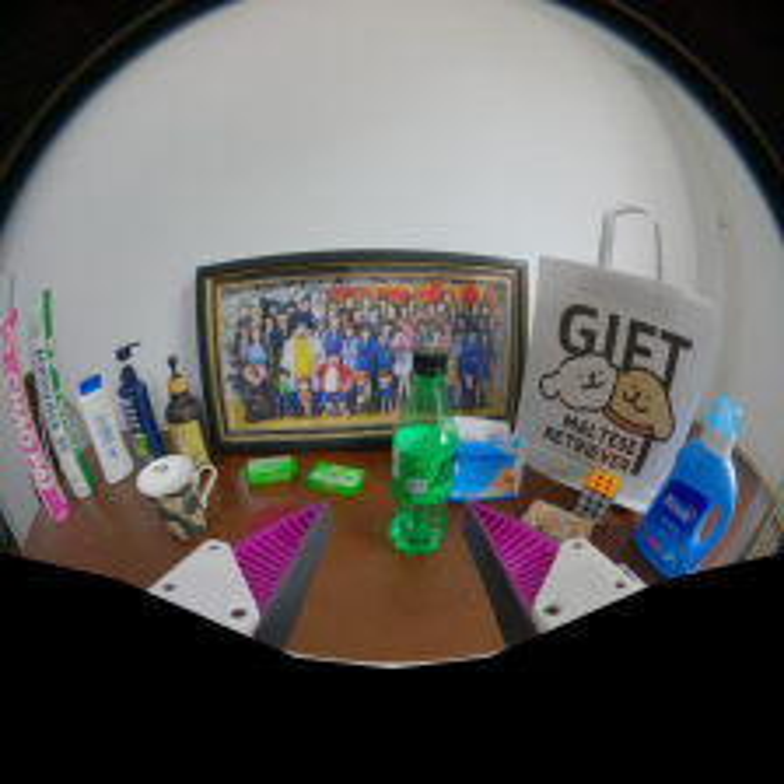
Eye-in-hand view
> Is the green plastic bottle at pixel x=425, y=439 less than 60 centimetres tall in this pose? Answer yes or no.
Yes
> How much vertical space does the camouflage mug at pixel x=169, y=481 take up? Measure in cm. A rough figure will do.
9 centimetres
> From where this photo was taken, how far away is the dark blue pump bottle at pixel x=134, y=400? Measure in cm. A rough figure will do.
38 centimetres
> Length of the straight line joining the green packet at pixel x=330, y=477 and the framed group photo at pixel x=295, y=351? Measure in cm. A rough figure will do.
22 centimetres
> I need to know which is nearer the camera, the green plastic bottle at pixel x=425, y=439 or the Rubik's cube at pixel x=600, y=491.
The green plastic bottle
